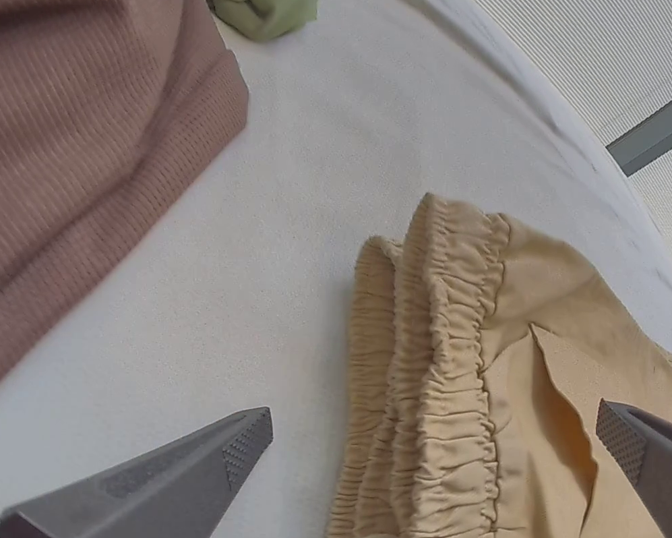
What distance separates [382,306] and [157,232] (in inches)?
3.09

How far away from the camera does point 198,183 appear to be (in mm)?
128

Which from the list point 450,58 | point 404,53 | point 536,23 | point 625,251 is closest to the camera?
point 404,53

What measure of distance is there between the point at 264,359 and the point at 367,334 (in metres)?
0.04

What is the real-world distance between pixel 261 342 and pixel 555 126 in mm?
631

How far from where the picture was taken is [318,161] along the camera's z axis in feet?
0.54

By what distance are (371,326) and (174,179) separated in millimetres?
83

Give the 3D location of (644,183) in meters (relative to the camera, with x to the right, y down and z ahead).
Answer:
(1.221, -0.336, 1.017)

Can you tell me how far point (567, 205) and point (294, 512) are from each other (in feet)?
1.30

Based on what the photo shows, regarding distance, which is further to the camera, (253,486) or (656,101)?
(656,101)

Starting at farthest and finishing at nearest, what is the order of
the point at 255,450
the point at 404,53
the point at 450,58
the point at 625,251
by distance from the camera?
the point at 625,251 > the point at 450,58 > the point at 404,53 > the point at 255,450

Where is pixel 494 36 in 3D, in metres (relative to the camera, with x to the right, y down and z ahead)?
(0.339, -0.538, 0.636)

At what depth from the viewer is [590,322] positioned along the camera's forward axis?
0.16 m

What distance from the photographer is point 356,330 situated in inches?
4.82

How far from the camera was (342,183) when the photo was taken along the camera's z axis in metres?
0.17

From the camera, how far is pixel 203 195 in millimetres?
127

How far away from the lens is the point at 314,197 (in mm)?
153

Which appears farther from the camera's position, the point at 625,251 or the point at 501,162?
the point at 625,251

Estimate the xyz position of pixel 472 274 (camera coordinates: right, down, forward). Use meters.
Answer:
(0.043, 0.002, 0.105)

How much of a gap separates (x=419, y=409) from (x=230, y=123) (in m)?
0.13

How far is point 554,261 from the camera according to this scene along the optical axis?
0.13m

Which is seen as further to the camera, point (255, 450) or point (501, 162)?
point (501, 162)

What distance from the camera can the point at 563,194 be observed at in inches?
13.56
